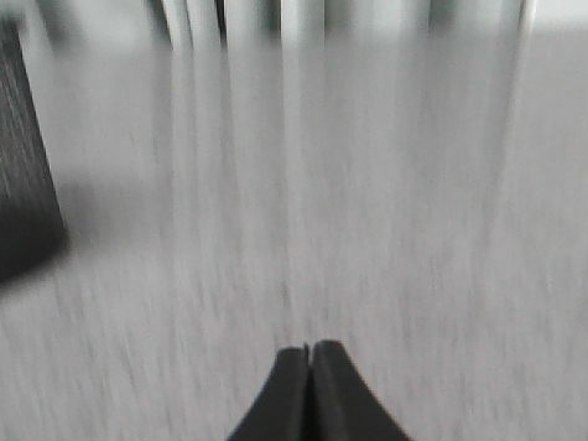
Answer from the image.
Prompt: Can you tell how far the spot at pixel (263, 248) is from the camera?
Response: about 11.7 in

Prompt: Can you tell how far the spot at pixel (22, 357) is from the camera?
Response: about 9.2 in

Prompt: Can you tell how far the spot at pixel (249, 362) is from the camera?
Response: about 8.9 in

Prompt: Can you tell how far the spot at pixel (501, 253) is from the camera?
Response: about 11.2 in

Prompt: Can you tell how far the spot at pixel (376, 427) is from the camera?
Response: about 3.2 in

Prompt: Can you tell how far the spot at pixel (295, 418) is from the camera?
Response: about 3.4 in

